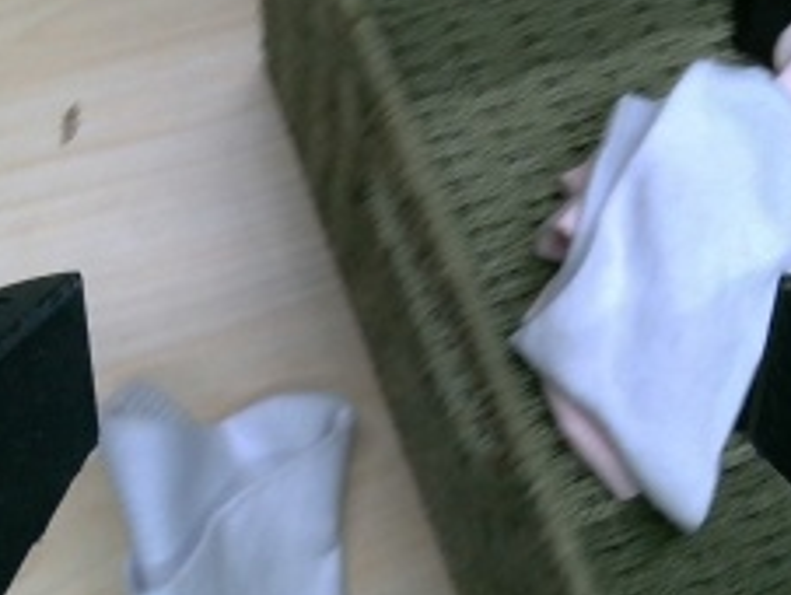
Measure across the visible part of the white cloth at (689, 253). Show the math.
Actual span: about 13.6 cm
Endpoints: (603, 428), (774, 83)
Span in the image = sqrt((774 - 603)^2 + (428 - 83)^2) = 385 px
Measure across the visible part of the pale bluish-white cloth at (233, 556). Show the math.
Actual span: about 6.8 cm
Endpoints: (134, 556), (341, 556)
Span in the image = 341 - 134 = 207 px
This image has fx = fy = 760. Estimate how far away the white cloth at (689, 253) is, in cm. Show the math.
Distance from the camera = focal length * actual span / span in the image = 760 * 13.6 / 385 = 26.8 cm
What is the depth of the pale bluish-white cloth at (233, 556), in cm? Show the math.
Distance from the camera = focal length * actual span / span in the image = 760 * 6.8 / 207 = 25.0 cm
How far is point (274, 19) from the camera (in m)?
0.245
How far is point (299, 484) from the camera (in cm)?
26.0
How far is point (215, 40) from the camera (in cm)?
29.6
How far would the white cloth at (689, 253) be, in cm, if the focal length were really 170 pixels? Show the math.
Distance from the camera = focal length * actual span / span in the image = 170 * 13.6 / 385 = 6.0 cm
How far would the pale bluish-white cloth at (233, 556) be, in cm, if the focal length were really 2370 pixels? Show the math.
Distance from the camera = focal length * actual span / span in the image = 2370 * 6.8 / 207 = 77.9 cm
